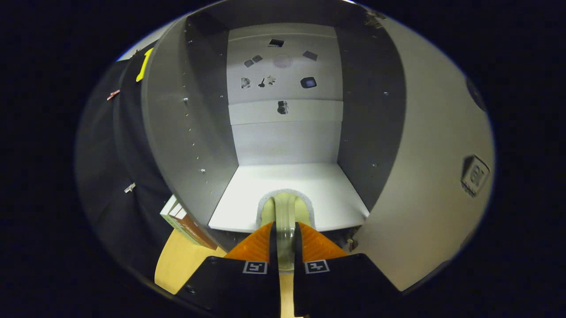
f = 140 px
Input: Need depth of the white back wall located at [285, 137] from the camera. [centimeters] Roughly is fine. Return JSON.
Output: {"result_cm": 44}
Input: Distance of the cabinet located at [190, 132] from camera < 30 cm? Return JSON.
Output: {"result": true}
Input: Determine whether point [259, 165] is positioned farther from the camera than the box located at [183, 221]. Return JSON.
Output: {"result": true}
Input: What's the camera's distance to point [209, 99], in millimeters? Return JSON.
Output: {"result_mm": 270}
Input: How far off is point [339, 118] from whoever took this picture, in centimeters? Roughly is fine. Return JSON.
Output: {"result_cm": 41}
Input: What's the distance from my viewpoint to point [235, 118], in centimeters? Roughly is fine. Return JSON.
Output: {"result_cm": 40}
